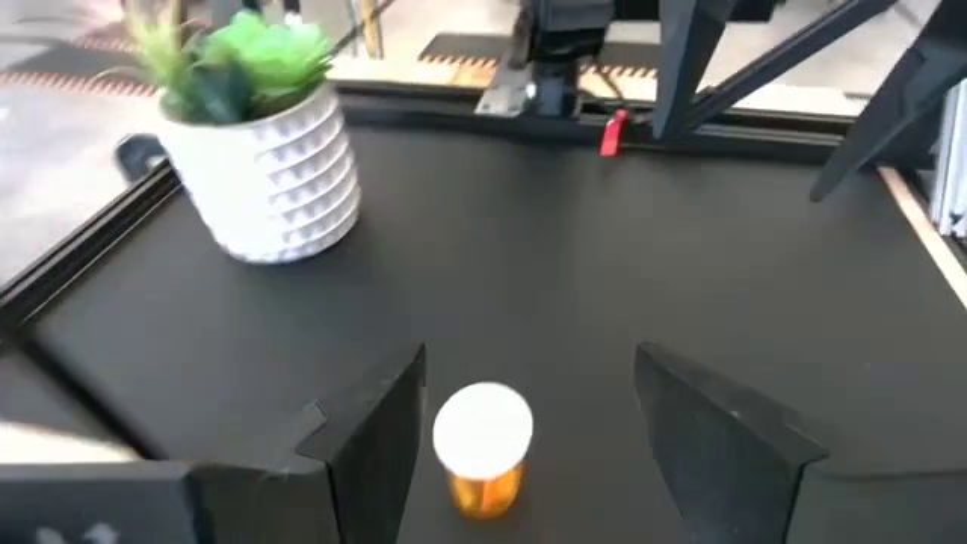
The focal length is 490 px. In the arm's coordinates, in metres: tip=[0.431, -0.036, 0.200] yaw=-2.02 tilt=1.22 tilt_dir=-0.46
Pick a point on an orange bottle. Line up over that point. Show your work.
Orange bottle: pixel (484, 443)
Where the gripper would land: below the image
Gap right in the image ≈ -0.010 m
Gap up in the image ≈ 0.050 m
Image right, in the arm's axes = (cos(yaw), sin(yaw)) = (cos(-2.02), sin(-2.02)) = (-0.434, -0.901)
Image up, in the arm's axes = (-sin(yaw), cos(yaw)) = (0.901, -0.434)
Move = gap right × image right + gap up × image up = -0.010 × (-0.434, -0.901) + 0.050 × (0.901, -0.434) = (0.049, -0.013) m
New position = tip + move = (0.431, -0.036) + (0.049, -0.013) = (0.480, -0.049) m
Length of the move = √(0.049² + (-0.013)²) = 0.051 m
Lined up before the move (within 0.02 m)? 0.051 ≥ 0.02, so no
